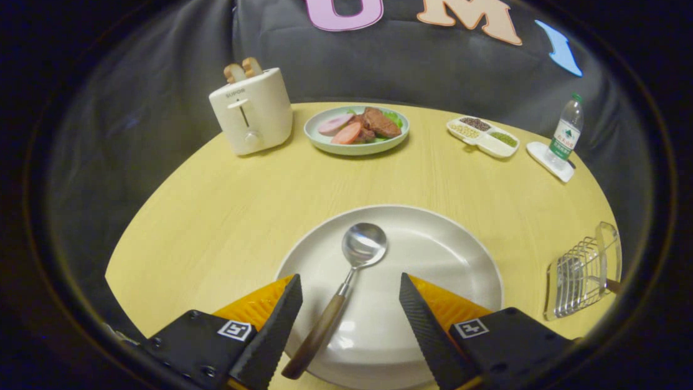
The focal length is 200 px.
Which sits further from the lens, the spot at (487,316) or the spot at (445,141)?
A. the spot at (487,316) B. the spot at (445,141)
B
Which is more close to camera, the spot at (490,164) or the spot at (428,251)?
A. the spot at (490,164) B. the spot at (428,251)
B
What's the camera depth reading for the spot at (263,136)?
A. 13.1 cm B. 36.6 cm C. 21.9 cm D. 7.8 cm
B
